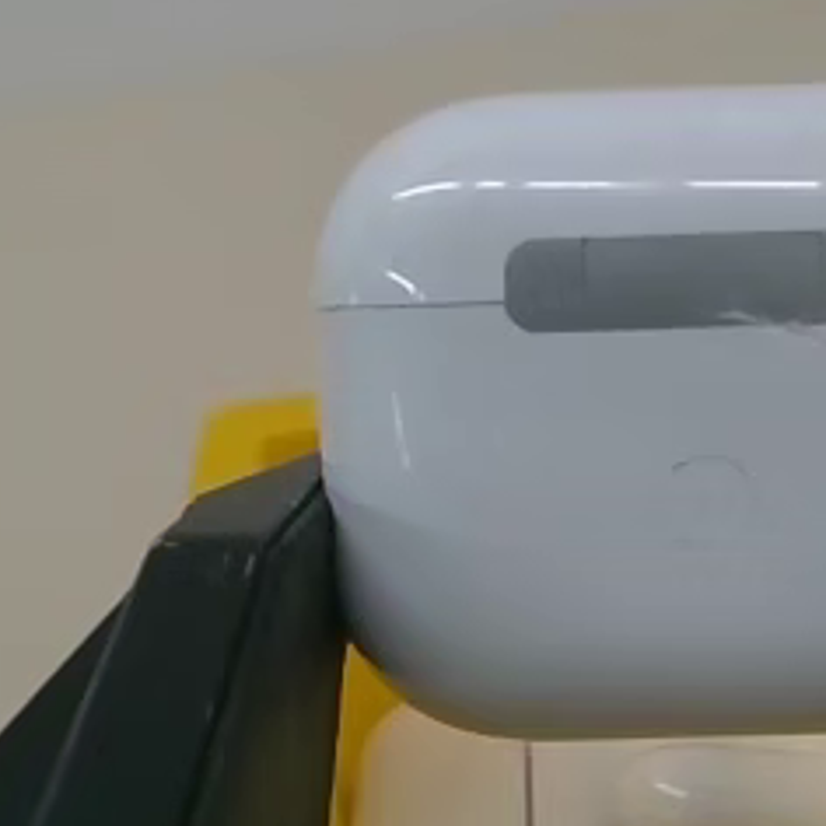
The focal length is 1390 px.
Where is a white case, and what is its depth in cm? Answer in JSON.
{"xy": [698, 404], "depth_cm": 8.5}
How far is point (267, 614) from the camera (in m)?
0.078
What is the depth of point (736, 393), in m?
0.085
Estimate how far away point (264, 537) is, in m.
0.083
